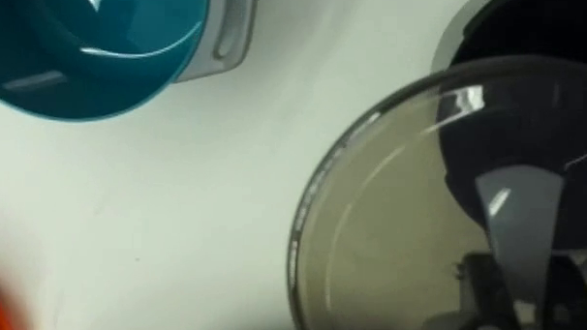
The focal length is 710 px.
Compute the depth of the point at x=507, y=1 in camera coordinates. Answer in a sentence. Answer: The point at x=507, y=1 lies at roughly 258 mm from the camera.
Which is nearer in depth, the point at x=309, y=296 or the point at x=174, y=238? Answer in a sentence. Answer: The point at x=309, y=296 and the point at x=174, y=238 differ in depth, and the closer of them is the point at x=309, y=296.
Which is the far one, the point at x=421, y=106 or the point at x=138, y=137? Answer in a sentence. Answer: Of the pair the point at x=421, y=106 and the point at x=138, y=137, the one farther out is the point at x=138, y=137.
Camera distance of the point at x=44, y=216? Answer in a sentence. Answer: The point at x=44, y=216 has a depth from the camera of 396 mm.
Check whether the distance from the camera to the point at x=346, y=56 exceeds 700 mm. Answer: no
If I drew a straight line from the point at x=174, y=238 to the point at x=507, y=1, how long would it be? Answer in a sentence. Answer: The Euclidean distance from the point at x=174, y=238 to the point at x=507, y=1 measures 219 mm.
